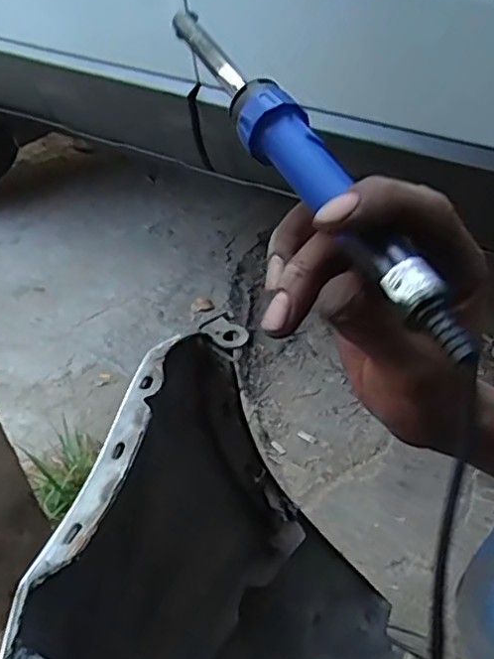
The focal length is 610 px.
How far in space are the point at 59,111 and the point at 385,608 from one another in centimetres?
91.3

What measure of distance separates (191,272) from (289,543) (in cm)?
71.0

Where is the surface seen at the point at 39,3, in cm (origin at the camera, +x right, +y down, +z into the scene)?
(-31.1, -48.9, 92.6)

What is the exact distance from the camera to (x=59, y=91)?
3.306 ft

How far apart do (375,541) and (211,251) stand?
0.670m

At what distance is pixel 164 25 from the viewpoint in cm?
78.1

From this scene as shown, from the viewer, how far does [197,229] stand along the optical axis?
128.6 cm

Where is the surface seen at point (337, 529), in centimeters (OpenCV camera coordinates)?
(12.0, 26.4, 79.8)

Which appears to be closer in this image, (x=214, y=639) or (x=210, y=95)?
(x=214, y=639)

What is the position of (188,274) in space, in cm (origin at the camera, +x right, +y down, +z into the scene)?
(-11.1, -10.5, 116.6)

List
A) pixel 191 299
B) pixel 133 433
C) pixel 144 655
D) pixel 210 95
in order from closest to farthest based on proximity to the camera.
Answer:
pixel 133 433, pixel 144 655, pixel 210 95, pixel 191 299

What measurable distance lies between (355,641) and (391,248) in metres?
0.570

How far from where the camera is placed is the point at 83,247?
1.333m

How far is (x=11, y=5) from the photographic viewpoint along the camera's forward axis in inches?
37.75

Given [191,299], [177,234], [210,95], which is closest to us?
[210,95]

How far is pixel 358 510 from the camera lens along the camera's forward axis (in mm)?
817

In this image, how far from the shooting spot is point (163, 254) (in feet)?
4.125

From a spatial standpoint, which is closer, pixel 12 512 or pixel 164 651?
pixel 164 651

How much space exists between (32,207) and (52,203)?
0.049 meters

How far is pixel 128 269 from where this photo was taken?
4.039 feet

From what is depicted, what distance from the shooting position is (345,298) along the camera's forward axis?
20.4cm

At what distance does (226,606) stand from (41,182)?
4.645 feet
